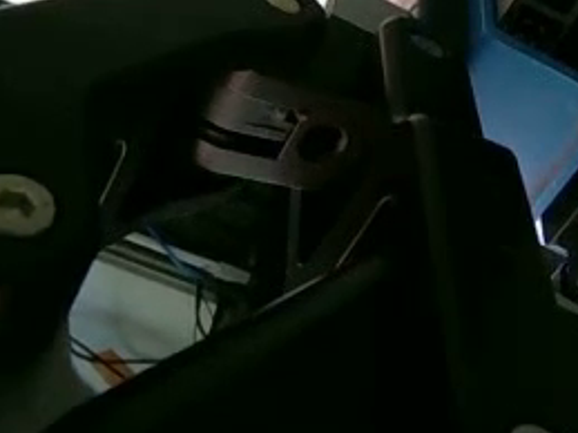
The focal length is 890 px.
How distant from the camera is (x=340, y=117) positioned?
10.5cm

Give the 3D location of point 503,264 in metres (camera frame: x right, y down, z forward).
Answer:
(0.019, 0.004, 0.080)

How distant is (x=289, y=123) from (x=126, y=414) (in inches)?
1.91

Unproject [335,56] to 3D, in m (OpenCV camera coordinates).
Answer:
(0.006, -0.020, 0.112)

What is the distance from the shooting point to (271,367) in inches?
2.84

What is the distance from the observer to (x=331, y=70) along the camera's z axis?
0.110m

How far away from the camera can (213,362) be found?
0.071 metres

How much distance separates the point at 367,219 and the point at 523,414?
3.2 centimetres

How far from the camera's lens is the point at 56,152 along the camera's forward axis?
3.07 inches

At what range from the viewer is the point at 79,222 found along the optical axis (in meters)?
0.074

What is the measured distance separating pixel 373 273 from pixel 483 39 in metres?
0.051

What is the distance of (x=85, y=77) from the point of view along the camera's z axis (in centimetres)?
8.6

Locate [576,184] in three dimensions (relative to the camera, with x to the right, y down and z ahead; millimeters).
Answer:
(44, -5, 131)

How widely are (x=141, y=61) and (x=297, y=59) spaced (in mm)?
23

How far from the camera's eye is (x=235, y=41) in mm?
99

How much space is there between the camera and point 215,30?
98 millimetres
